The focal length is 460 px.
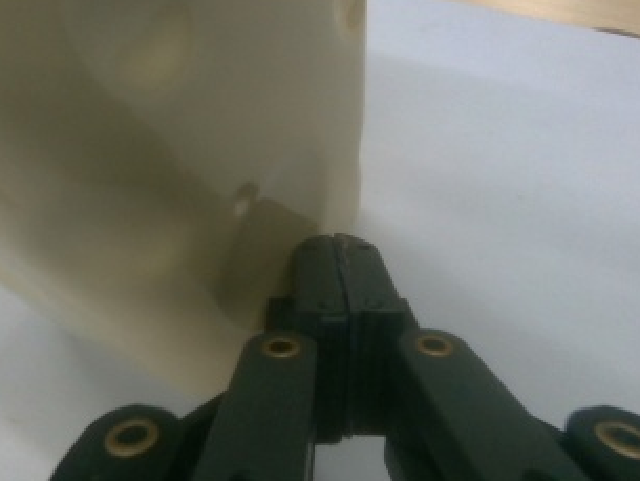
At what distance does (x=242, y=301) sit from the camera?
0.305 feet

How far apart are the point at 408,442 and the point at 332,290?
28 mm

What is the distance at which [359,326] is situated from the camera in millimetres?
77

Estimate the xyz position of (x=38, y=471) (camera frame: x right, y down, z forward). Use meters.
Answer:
(-0.073, 0.060, 0.113)

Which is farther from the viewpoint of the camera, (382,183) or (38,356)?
(382,183)

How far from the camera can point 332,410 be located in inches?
3.08

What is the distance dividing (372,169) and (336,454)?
0.10 m

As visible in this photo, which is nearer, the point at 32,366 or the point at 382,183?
the point at 32,366

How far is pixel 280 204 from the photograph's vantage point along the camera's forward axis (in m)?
0.09

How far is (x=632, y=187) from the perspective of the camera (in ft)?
0.51

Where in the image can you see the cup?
[108, 148]

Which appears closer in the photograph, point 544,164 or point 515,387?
point 515,387

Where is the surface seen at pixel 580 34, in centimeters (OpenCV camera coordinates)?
(11.1, -8.8, 20.1)

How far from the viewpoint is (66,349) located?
0.433ft

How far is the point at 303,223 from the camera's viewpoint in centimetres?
10.0

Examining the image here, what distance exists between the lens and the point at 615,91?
18.1 centimetres

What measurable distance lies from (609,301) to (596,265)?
1.2cm

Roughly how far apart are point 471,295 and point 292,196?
0.07 m
